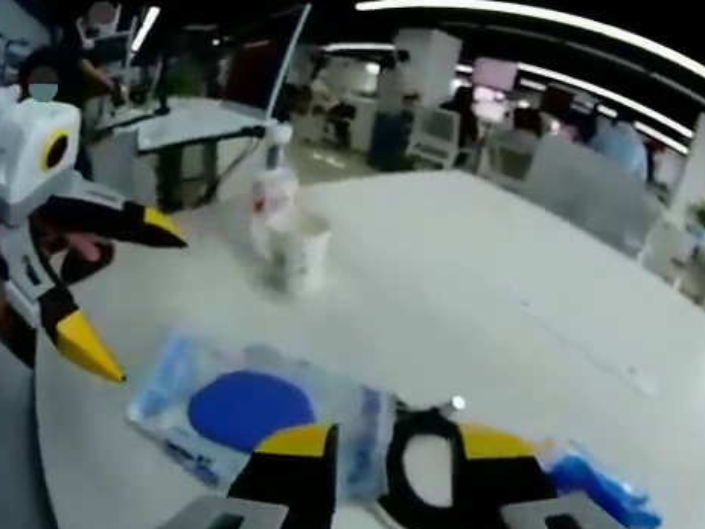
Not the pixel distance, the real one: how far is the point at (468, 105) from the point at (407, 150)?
Approx. 29.4 in.

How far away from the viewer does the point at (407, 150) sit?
Approx. 118.4 in.

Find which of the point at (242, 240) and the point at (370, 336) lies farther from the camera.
The point at (242, 240).

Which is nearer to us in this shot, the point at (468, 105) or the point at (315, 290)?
The point at (315, 290).

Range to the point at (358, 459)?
Approx. 7.8 in.

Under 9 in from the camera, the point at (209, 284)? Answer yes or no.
No.

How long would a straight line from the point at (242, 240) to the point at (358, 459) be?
Approx. 14.4 in.

